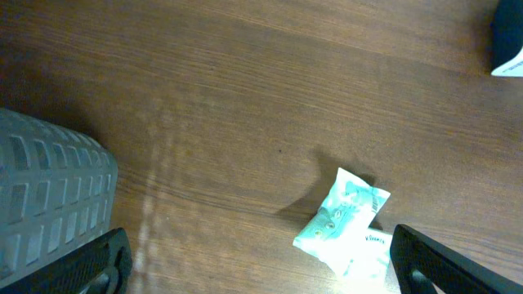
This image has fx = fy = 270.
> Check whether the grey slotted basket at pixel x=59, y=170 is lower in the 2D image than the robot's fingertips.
No.
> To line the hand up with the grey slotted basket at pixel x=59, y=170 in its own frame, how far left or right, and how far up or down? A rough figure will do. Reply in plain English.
The sideways and vertical offset from the gripper's axis to the grey slotted basket at pixel x=59, y=170 is 0.17 m to the left and 0.04 m down.
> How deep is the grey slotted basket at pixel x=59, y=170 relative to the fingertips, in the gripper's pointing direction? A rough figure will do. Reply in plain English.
The approach-axis offset between the TCP and the grey slotted basket is 0.12 m.
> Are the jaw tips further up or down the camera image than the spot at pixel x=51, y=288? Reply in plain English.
In the camera image, the jaw tips appear further up.
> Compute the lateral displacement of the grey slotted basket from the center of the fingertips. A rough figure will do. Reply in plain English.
In the left-right direction, the grey slotted basket is displaced from the claw by 0.17 m to the left.
